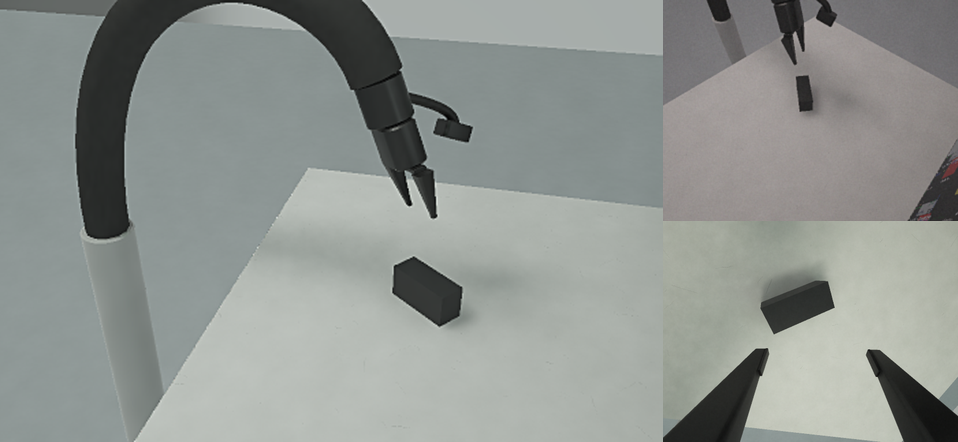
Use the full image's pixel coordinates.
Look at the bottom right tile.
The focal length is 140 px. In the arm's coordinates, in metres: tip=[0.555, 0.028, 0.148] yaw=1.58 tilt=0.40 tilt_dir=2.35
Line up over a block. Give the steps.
Block: pixel (797, 305)
Spot straight below the gripper: (792, 316)
Error right in the image ~ 0.007 m
Error up in the image ~ 0.016 m
Image right, in the arm's axes = (cos(yaw), sin(yaw)) = (cos(1.58), sin(1.58)) = (-0.009, 1.000)
Image up, in the arm's axes = (-sin(yaw), cos(yaw)) = (-1.000, -0.009)
Move = error right * image right + error up * image up = 0.007 * (-0.009, 1.000) + 0.016 * (-1.000, -0.009) = (-0.016, 0.007) m
New position = tip + move = (0.555, 0.028) + (-0.016, 0.007) = (0.539, 0.035) m
Length of the move = sqrt((-0.016)**2 + 0.007**2) = 0.017 m
Lined up before moving (within 0.02 m)? 0.017 < 0.02, so yes
